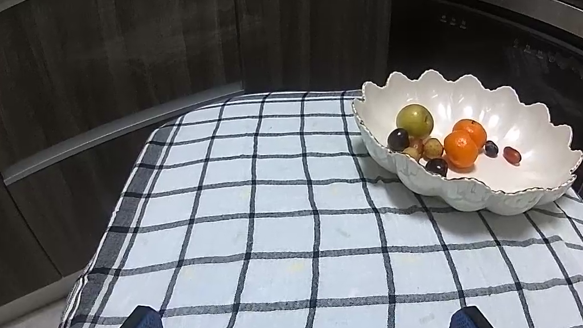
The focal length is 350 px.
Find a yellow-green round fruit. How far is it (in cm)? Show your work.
Pixel: (416, 118)
Edge pixels: (400, 110), (432, 130)
Size in pixels = sqrt((432 - 400)^2 + (130 - 110)^2) = 38 px
Physical size ≈ 4.7 cm
Distance = focal length * physical size / size in pixels = 350 * 4.7 / 38 = 43.3 cm
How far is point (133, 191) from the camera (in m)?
0.369
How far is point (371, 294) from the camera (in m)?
0.275
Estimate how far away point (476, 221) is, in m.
0.334
